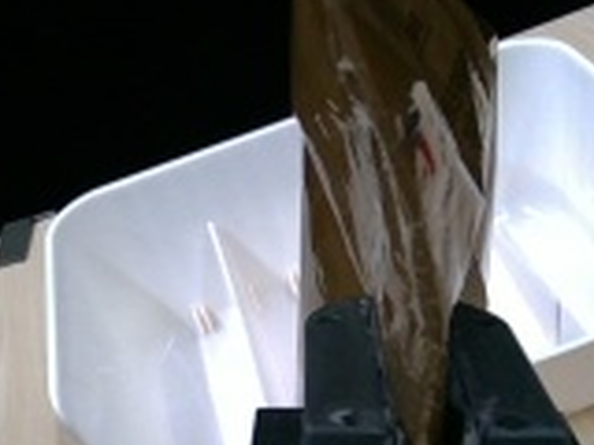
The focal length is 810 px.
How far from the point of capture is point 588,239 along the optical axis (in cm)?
36.9

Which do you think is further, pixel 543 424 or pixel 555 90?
pixel 555 90

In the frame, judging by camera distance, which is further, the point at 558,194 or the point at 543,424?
the point at 558,194

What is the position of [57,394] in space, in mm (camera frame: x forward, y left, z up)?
(262, 78, -57)

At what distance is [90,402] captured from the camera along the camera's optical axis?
0.949 feet

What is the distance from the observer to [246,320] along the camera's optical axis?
368mm

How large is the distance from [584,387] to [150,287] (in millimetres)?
201

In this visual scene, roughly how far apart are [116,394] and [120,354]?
0.035 meters

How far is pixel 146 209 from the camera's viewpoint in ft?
1.189

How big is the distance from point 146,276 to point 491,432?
31.9cm

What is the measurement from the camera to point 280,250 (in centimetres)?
39.1

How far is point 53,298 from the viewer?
0.304 meters

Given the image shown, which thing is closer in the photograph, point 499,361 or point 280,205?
point 499,361

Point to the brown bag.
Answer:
(387,161)

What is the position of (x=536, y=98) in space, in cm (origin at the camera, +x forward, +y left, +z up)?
(37.2, -10.9, 5.6)

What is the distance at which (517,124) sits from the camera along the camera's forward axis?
0.382 metres

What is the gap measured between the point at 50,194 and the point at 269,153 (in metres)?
0.837

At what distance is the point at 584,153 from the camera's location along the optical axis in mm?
355
